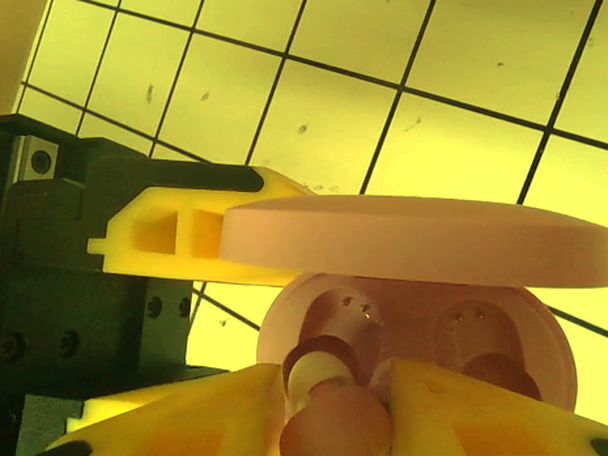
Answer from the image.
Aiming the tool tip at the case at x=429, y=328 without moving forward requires 1.8 cm to the right and 0.6 cm up.
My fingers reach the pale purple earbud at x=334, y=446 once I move 0.1 cm to the left, 0.0 cm down and 1.2 cm back.
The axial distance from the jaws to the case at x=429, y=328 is 0.9 cm.
